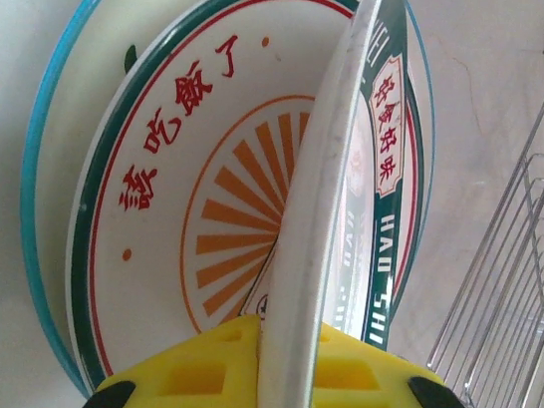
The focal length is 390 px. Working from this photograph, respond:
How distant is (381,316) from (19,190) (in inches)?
6.56

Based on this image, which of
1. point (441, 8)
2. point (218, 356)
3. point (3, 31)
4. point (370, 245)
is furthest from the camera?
point (441, 8)

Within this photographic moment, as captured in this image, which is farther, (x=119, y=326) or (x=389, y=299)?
(x=389, y=299)

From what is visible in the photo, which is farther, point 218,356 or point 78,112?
point 78,112

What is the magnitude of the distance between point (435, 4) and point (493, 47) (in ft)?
0.361

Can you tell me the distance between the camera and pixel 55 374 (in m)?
0.120

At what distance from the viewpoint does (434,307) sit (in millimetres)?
321

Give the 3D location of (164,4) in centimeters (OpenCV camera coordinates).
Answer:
(-3.3, -6.2, 11.9)

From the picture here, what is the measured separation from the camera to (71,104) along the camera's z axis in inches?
4.08

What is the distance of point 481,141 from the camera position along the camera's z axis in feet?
1.083

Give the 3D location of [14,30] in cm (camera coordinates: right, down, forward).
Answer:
(-6.6, -4.4, 9.7)

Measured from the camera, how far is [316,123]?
0.072 metres

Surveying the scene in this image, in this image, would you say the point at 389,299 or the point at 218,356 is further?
the point at 389,299

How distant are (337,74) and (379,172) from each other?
0.374ft

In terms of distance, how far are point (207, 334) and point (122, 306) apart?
4.2 cm

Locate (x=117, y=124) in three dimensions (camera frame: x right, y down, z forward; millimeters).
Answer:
(-39, -20, 96)

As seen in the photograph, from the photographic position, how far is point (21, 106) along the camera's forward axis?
101 mm

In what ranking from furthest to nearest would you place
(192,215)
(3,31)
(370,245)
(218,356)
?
(370,245) > (192,215) > (3,31) > (218,356)

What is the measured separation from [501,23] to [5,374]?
391 millimetres

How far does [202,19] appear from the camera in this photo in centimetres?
10.8

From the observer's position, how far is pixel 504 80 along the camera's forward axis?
1.131 feet

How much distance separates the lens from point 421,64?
23.6 cm

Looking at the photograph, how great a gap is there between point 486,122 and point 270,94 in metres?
0.268
